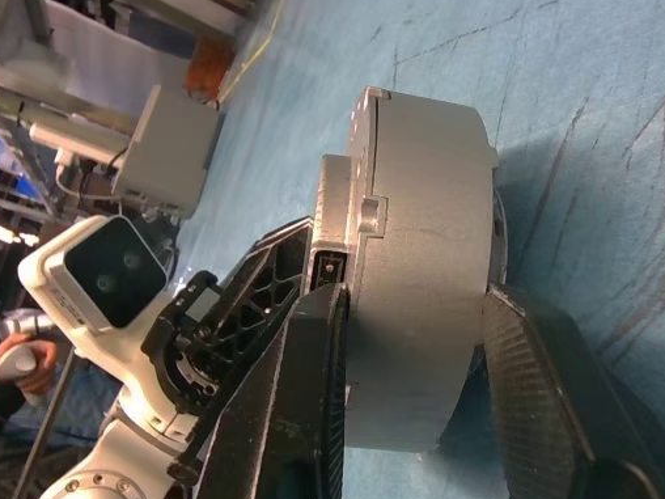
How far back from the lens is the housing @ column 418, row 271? 0.096 m.
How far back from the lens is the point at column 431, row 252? 0.097 m.
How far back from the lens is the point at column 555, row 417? 0.064 m.
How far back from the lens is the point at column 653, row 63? 0.122 m.
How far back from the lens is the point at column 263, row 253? 0.180 m.
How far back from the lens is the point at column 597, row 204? 0.123 m.
